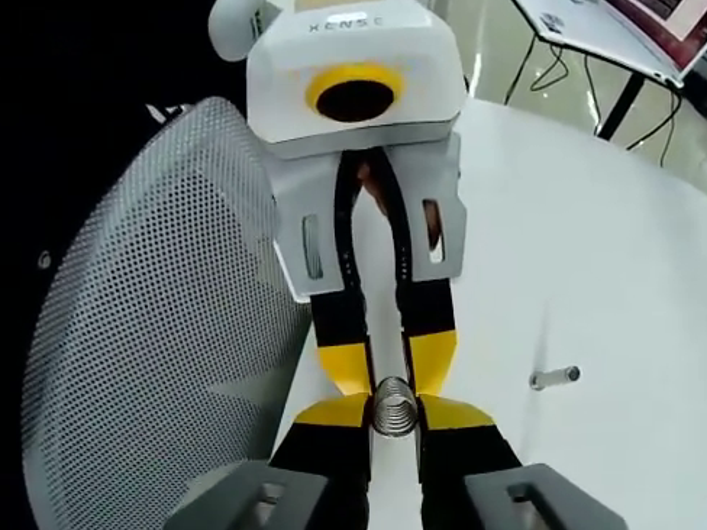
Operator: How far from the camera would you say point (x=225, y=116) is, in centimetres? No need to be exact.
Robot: 18 cm.
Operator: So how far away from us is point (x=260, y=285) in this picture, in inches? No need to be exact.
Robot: 9 in.
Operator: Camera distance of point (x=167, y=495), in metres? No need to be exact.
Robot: 0.15 m.
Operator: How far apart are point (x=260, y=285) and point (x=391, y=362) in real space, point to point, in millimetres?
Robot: 122 mm.
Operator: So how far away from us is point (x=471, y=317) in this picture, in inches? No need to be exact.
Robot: 10 in.
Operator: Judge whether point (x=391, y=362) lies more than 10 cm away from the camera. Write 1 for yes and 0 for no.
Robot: 1
